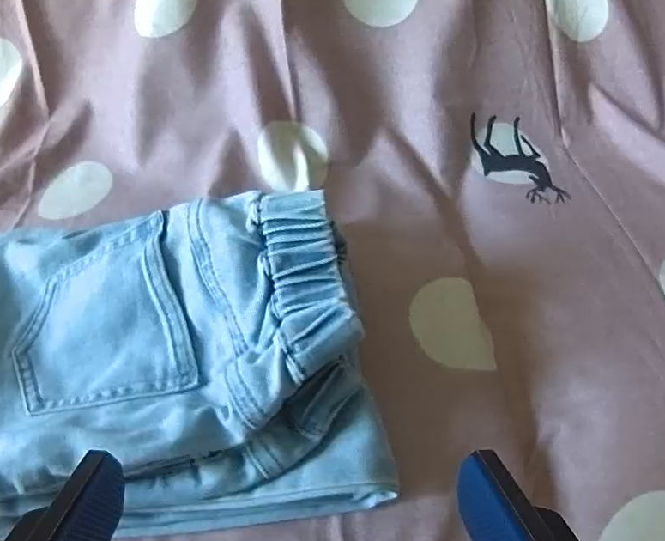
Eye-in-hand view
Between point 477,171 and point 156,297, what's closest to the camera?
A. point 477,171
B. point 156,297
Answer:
B. point 156,297
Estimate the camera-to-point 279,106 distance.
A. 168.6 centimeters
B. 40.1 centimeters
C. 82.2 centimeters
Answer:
B. 40.1 centimeters
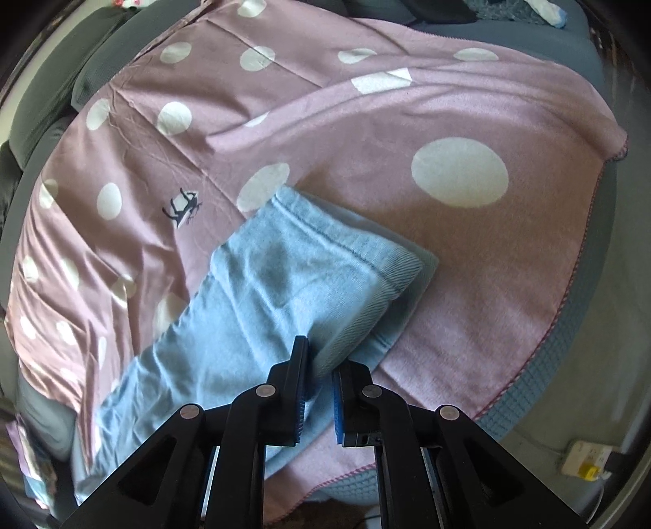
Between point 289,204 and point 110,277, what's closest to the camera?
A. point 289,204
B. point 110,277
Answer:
A. point 289,204
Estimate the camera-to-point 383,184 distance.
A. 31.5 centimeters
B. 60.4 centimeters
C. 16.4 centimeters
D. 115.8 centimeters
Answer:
C. 16.4 centimeters
